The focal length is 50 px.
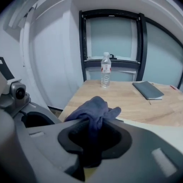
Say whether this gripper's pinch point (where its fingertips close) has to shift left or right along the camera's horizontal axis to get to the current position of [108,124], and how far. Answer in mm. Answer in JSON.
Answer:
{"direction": "right", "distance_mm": 25}

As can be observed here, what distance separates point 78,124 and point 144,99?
346 millimetres

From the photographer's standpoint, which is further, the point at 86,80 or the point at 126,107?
the point at 86,80

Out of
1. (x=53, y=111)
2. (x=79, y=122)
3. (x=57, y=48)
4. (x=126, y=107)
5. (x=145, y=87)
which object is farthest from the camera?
(x=53, y=111)

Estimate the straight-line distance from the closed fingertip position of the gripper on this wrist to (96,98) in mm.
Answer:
42

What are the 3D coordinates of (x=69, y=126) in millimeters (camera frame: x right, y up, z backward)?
(-31, -47, -63)

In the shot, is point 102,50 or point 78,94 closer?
point 78,94

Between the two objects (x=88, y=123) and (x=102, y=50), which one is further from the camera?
(x=102, y=50)

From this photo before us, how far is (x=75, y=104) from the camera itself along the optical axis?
0.258 metres

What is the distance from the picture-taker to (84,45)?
64.6cm

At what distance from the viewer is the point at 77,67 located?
65.3cm

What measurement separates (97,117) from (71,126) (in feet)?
0.163

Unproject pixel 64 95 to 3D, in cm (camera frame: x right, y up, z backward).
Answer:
(-43.5, -6.6, -83.1)

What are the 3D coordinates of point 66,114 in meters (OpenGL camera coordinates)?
(-0.106, -0.095, -0.210)

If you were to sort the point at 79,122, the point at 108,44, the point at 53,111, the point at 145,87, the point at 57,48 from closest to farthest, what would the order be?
the point at 79,122 → the point at 145,87 → the point at 57,48 → the point at 108,44 → the point at 53,111

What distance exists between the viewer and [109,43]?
613 millimetres

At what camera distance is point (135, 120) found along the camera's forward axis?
14.3 cm

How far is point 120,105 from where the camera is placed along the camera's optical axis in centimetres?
22.1

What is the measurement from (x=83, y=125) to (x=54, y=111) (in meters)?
1.458

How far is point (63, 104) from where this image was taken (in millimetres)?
978

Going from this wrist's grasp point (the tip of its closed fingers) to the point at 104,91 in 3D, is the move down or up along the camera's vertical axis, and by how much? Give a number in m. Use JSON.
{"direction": "up", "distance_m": 0.057}

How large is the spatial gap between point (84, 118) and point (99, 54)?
0.896m

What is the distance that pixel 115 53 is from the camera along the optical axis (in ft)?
2.182

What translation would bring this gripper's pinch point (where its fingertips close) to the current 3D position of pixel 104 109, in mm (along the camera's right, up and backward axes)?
(25, 14, -3)

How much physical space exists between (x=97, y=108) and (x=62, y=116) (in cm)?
17.7

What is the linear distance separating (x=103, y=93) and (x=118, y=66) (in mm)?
633

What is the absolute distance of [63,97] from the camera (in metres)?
0.863
